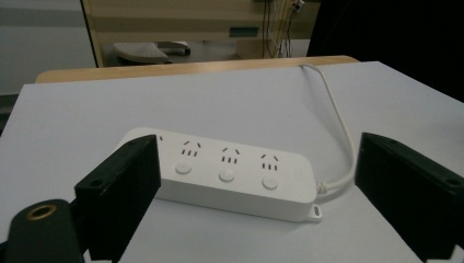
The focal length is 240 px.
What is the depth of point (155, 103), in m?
0.364
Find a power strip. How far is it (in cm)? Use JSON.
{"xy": [224, 175], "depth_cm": 22.5}
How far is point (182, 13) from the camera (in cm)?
136.1
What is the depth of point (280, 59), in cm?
63.5
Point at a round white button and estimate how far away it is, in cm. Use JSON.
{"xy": [269, 182], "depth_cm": 22.5}
